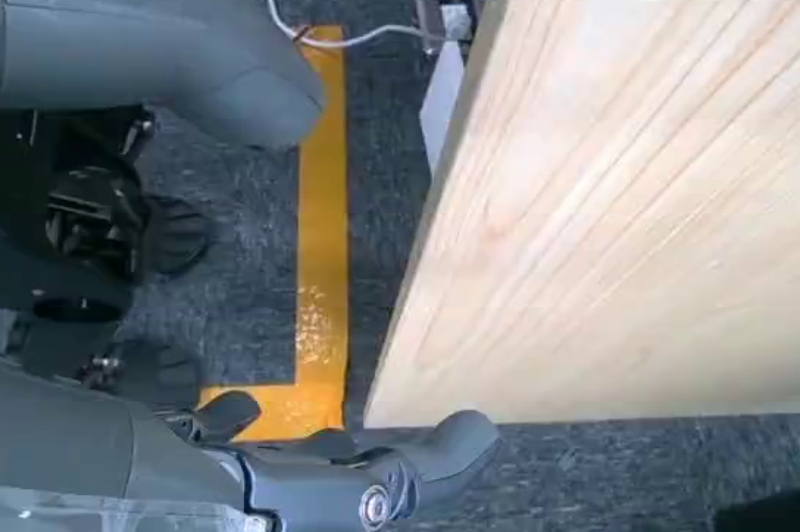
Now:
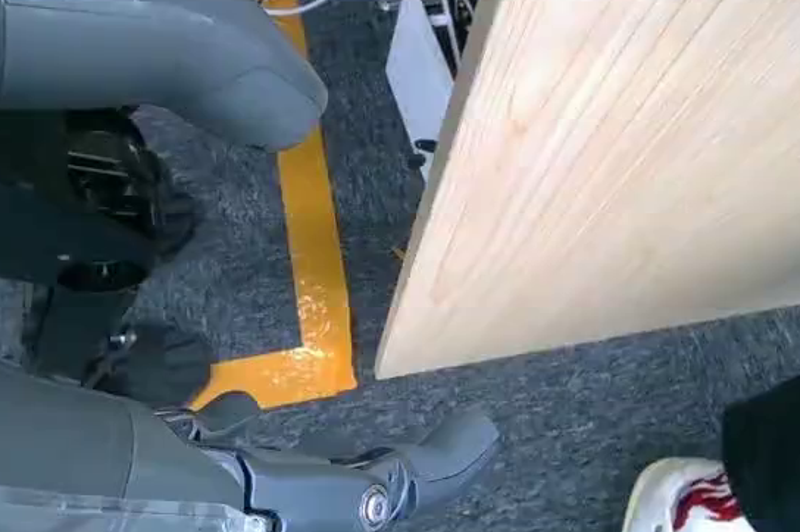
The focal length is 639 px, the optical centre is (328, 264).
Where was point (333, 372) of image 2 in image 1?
[322, 411]
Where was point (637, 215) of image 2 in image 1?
[633, 318]
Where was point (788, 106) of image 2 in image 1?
[794, 240]
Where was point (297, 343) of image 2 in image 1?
[290, 379]
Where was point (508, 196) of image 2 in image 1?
[491, 288]
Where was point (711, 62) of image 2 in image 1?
[705, 194]
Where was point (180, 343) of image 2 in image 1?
[174, 363]
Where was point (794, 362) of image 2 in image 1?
out of view
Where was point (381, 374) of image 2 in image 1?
[370, 422]
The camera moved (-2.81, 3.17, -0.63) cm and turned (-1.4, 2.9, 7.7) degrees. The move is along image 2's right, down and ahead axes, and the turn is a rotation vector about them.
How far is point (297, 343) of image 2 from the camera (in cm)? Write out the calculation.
Match in image 1: (290, 379)
Lens distortion: small
Corrected for the turn = (290, 379) rotated by (1.4, -2.9, -7.7) degrees = (272, 370)
Shift in y = 370 - 343 = 27 px
Pixels from centre = 370 - 264 = 106 px
Depth = (focal length * move down - pixels from centre * move ahead) / shift = (639 * 3.17 - 106 * (-0.63)) / 27 = (2025.63 - (-66.78)) / 27 = 2092.41 / 27 = 77.5 cm
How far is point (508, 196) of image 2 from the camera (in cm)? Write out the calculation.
Match in image 1: (491, 288)
Lens distortion: small
Corrected for the turn = (491, 288) rotated by (1.4, -2.9, -7.7) degrees = (458, 253)
Shift in y = 253 - 196 = 57 px
Pixels from centre = 253 - 264 = -11 px
Depth = (focal length * move down - pixels from centre * move ahead) / shift = (639 * 3.17 - (-11) * (-0.63)) / 57 = (2025.63 - 6.93) / 57 = 2018.7 / 57 = 35.4 cm
